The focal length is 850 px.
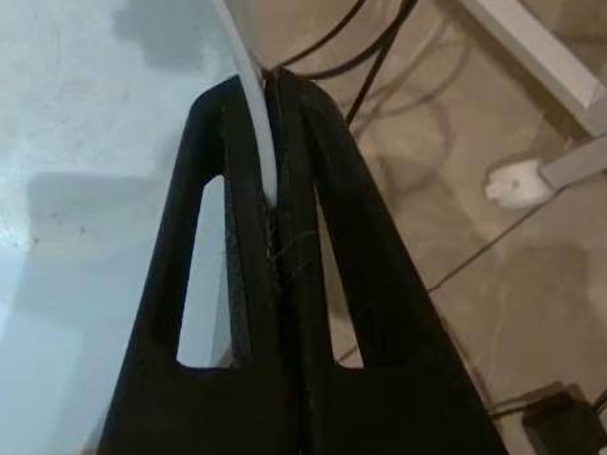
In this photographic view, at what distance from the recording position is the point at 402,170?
730 millimetres

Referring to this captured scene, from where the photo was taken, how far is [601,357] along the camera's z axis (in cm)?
73.2

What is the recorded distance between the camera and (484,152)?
740 mm

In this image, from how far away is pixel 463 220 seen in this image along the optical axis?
729 millimetres

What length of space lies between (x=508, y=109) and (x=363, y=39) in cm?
13.8

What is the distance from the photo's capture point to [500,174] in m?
0.705

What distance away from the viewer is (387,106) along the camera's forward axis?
73.5 centimetres

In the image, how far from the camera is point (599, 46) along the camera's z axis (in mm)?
767

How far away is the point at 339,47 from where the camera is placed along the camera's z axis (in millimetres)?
739

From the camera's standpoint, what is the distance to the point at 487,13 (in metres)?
0.598

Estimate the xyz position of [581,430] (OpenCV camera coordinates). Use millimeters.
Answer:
(208, 153, 692)

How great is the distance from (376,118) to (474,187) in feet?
0.329

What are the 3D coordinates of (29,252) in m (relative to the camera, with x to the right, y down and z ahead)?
(-0.060, 0.006, 0.180)

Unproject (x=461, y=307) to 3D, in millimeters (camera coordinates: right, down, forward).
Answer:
(125, 64, 720)
